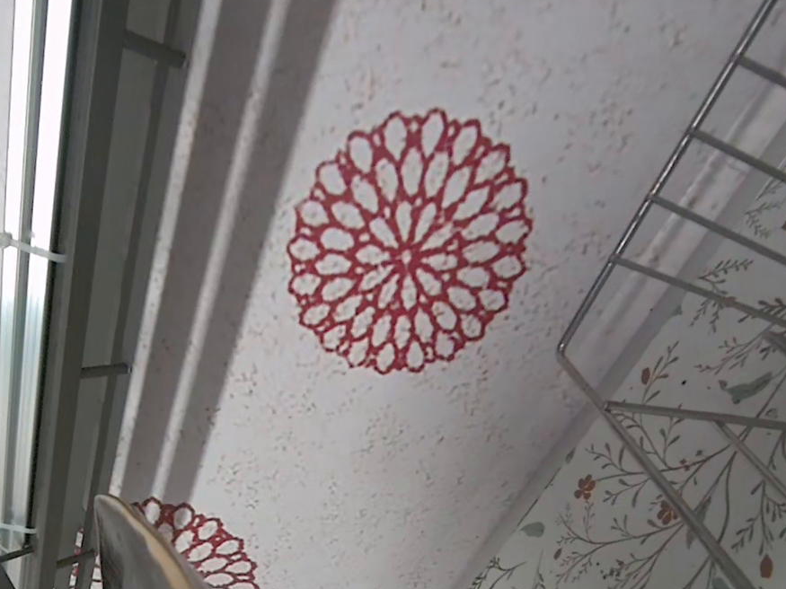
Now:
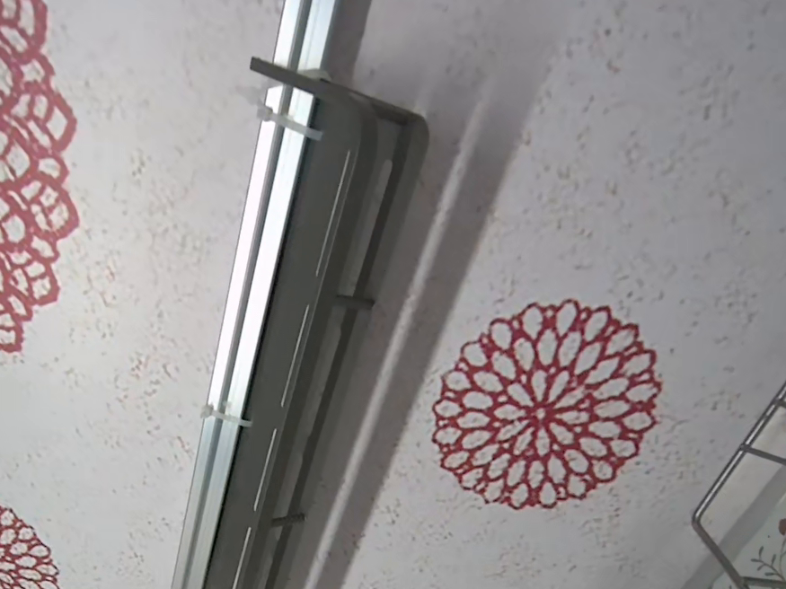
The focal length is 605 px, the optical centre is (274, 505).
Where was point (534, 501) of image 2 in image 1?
[401, 364]
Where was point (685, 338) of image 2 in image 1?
[558, 165]
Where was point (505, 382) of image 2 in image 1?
[366, 217]
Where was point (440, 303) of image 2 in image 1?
[289, 107]
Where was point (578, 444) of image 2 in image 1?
[445, 295]
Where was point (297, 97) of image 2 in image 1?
out of view
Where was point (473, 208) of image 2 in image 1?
out of view
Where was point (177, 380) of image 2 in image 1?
out of view
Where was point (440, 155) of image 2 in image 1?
out of view
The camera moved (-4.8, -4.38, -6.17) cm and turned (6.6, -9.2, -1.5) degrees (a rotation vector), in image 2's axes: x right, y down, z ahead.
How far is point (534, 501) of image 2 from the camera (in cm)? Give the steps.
Match in image 1: (401, 364)
Lens distortion: small, but non-square pixels can throw off triangulation
Estimated depth ≈ 52.6 cm
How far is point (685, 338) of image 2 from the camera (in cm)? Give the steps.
Match in image 1: (558, 165)
Lens distortion: small, but non-square pixels can throw off triangulation
Estimated depth ≈ 44.1 cm
